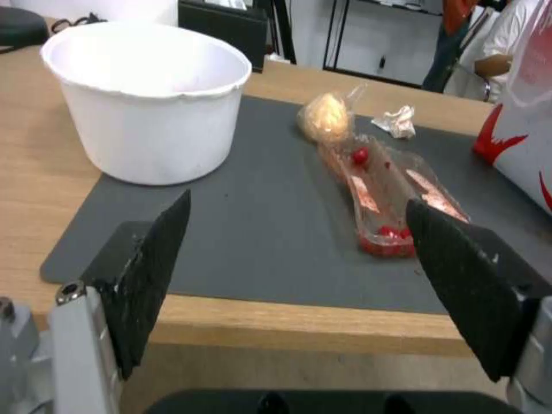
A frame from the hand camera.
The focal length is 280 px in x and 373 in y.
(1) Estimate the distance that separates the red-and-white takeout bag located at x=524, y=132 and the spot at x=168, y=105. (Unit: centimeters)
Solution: 53.5
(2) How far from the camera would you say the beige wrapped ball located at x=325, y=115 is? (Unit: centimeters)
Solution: 44.7
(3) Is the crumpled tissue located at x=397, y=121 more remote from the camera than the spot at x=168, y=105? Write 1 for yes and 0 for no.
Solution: 1
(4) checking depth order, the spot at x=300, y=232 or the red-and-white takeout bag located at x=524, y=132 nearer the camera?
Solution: spot at x=300, y=232
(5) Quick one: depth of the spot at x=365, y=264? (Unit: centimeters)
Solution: 29.9
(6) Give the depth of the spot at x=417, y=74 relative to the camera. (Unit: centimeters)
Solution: 318.3
